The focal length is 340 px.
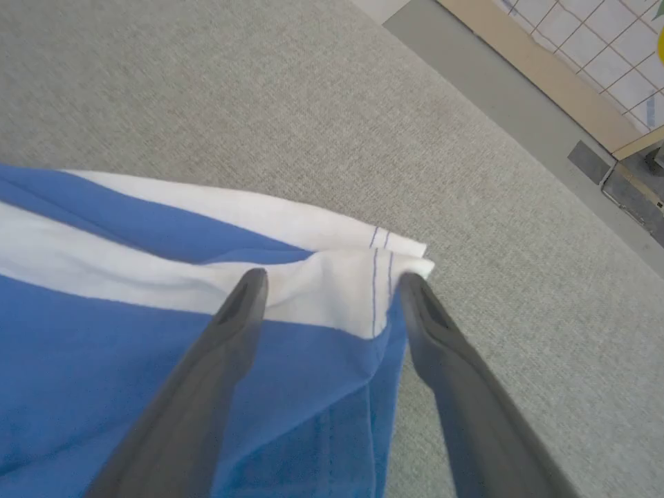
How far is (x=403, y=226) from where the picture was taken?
0.148m

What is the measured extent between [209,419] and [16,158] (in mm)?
140

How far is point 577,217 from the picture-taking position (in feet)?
0.553

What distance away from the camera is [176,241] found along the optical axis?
0.122 metres

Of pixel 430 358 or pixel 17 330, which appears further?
pixel 17 330

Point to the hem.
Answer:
[382,286]

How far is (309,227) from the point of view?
0.131 meters

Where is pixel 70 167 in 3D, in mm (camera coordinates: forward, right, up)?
(131, -105, 33)

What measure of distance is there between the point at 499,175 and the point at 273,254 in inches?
4.52

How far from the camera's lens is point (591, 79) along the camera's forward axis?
0.531 metres

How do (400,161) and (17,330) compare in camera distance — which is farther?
(400,161)

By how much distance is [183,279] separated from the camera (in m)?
0.115

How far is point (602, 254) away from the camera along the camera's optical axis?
166 millimetres

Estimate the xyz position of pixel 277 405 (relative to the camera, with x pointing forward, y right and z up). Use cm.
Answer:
(11.0, -1.8, -5.1)

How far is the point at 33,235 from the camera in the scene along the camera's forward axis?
4.30 inches

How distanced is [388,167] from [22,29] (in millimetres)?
177

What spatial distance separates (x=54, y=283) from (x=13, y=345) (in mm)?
23

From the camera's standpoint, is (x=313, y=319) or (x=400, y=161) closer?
(x=313, y=319)
